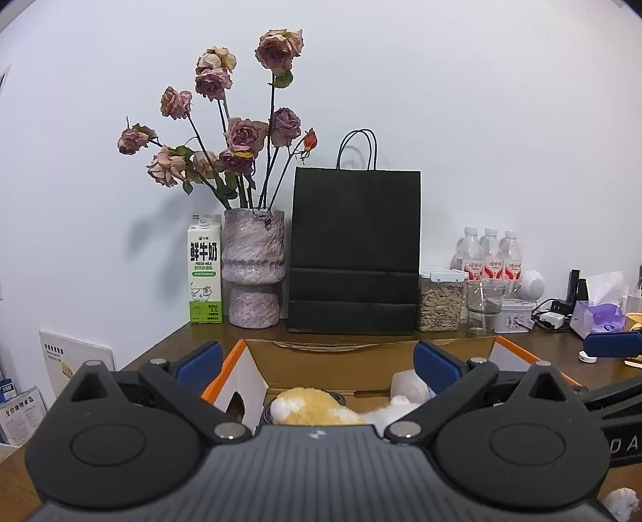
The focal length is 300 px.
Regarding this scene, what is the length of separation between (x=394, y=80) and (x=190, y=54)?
57.4 cm

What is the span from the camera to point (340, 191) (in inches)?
22.52

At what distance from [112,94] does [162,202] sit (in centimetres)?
44.9

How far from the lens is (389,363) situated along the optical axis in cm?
34.3

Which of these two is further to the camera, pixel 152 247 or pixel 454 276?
pixel 152 247

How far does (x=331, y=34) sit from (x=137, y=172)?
25.45 inches

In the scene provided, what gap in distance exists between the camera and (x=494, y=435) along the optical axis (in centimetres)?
5.0

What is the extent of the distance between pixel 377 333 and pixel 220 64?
23.97 inches

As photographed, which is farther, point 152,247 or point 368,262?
point 152,247

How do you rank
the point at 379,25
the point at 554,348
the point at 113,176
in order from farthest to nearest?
the point at 113,176 → the point at 379,25 → the point at 554,348

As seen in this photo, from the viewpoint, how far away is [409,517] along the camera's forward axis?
3.4 cm

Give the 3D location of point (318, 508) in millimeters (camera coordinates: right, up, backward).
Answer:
(0, -39, -38)

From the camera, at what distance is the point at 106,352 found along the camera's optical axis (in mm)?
741

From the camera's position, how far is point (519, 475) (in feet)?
0.121

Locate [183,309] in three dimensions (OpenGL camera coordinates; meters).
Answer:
(-0.353, -0.106, -0.720)

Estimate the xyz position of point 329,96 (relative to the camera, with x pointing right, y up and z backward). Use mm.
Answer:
(25, 421, -645)

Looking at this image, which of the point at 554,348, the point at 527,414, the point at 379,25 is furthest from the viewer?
the point at 379,25

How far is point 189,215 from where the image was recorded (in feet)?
2.274

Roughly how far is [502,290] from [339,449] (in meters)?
0.709

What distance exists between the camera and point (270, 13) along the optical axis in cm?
61.3

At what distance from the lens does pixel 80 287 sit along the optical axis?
28.65 inches

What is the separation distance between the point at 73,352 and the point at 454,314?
116.1 cm

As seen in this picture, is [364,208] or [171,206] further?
[171,206]
